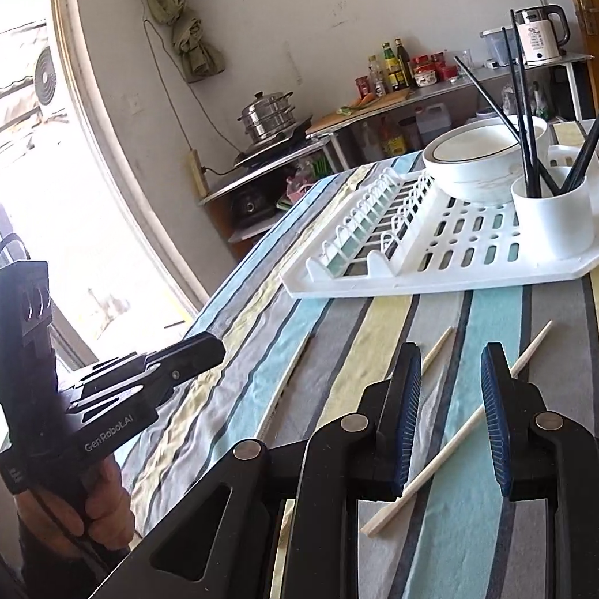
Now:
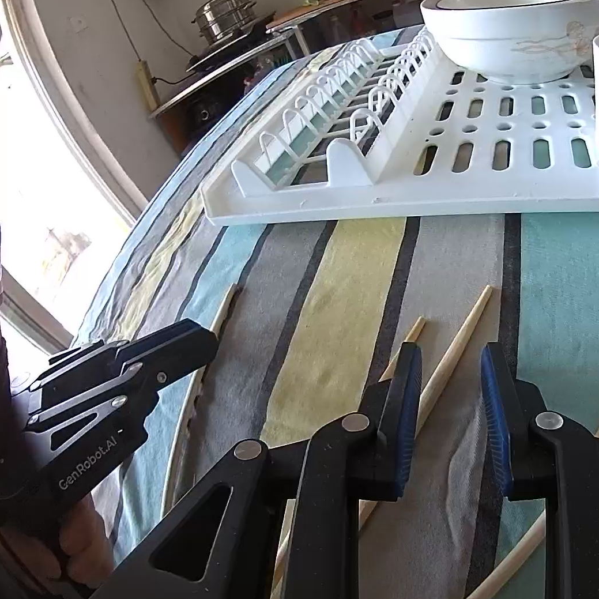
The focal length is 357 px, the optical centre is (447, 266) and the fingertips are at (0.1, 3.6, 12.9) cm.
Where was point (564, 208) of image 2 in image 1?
[497, 285]
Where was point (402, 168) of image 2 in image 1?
[411, 267]
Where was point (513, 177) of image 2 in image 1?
[471, 270]
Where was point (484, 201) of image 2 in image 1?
[454, 284]
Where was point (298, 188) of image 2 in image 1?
[349, 278]
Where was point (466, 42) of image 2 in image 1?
[450, 184]
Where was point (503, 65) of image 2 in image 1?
[474, 196]
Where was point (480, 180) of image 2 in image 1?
[453, 273]
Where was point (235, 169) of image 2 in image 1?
[308, 264]
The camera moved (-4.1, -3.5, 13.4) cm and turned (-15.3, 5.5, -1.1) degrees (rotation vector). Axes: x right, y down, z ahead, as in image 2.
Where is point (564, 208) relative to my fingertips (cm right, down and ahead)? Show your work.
Match in image 1: (497, 285)
Lens distortion: small
Corrected for the turn = (497, 285) rotated by (15.3, -5.5, 1.1) degrees = (463, 189)
Disparity in x = 463 - 564 = -101 px
Pixels from centre = 463 - 447 = 16 px
Depth = (focal length * move right - pixels from centre * move ahead) / disparity = (357 * (-4.1) - 16 * 13.4) / (-101) = (-1463.7 - 214.4) / (-101) = -1678.1 / (-101) = 16.6 cm
Right of the camera: about 5.7 cm
Down from the camera: about -2.8 cm
Offset = (right, down, depth) - fingertips = (5.7, -2.8, 16.6) - (0.1, 3.6, 12.9) = (5.6, -6.4, 3.7) cm
Between the fingers? no
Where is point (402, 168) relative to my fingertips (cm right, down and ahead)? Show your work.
Match in image 1: (411, 267)
Lens distortion: too large to triangulate
Depth: about 20.2 cm
Right of the camera: about -2.6 cm
Down from the camera: about -5.8 cm
Offset = (right, down, depth) - fingertips = (-2.6, -5.8, 20.2) - (0.1, 3.6, 12.9) = (-2.7, -9.4, 7.3) cm
Between the fingers? no
